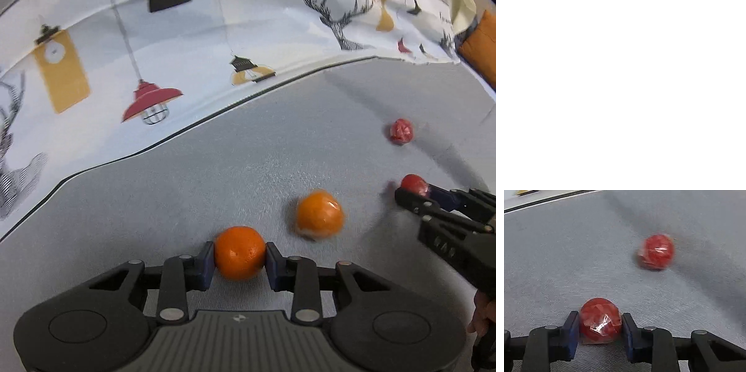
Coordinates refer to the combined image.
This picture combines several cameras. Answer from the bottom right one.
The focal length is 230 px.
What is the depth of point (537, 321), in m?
0.17
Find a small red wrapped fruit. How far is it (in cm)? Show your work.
Location: (599, 320)
Edges: (599, 297), (601, 344)
Apparent size = √((601 − 599)² + (344 − 297)²) = 47 px
True size ≈ 2.8 cm
Depth = focal length × true size ÷ apparent size = 230 × 2.8 ÷ 47 = 13.7 cm
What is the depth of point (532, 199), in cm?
29.3
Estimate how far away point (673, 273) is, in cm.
19.8
